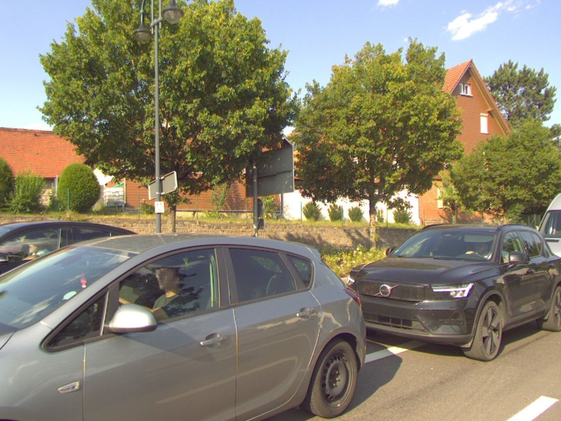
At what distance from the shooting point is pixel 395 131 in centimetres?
1894

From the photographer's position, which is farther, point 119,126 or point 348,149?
point 348,149

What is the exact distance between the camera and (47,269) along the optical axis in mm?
3201

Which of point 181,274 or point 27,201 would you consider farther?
point 27,201

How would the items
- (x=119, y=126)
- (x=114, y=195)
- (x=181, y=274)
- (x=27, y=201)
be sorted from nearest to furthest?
(x=181, y=274), (x=119, y=126), (x=27, y=201), (x=114, y=195)

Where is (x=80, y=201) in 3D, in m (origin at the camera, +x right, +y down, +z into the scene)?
(-9.77, -0.43, 21.47)

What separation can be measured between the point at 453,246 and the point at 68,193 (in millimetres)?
18529

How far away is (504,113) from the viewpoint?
40.3 meters

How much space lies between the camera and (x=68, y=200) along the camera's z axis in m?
21.2

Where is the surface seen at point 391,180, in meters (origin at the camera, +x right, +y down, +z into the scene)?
(4.24, -1.10, 18.62)

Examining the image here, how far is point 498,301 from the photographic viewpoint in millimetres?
6105

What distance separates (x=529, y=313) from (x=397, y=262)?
206 cm

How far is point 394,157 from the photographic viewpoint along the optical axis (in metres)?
19.3

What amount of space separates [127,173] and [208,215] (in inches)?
507

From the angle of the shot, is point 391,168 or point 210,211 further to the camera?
point 210,211

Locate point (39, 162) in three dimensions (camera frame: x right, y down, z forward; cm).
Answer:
(-2011, -390, 3619)

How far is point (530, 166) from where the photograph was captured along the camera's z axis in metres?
24.7

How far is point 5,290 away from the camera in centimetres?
309

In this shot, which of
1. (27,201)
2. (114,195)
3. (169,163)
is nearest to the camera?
(169,163)

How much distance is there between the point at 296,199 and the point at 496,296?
24.9 meters

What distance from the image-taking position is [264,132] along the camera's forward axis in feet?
42.7

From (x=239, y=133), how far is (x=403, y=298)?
754cm

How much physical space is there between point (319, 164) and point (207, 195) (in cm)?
1019
